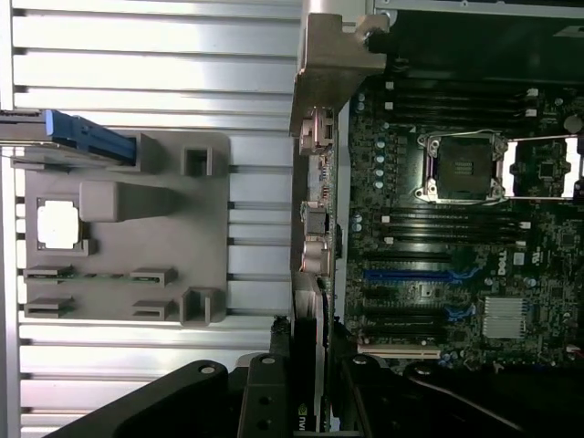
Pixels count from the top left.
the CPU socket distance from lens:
37.7 centimeters
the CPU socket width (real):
8.2 centimeters
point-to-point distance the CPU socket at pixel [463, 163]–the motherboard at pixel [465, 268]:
11.2 centimeters
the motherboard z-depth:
38.4 centimeters
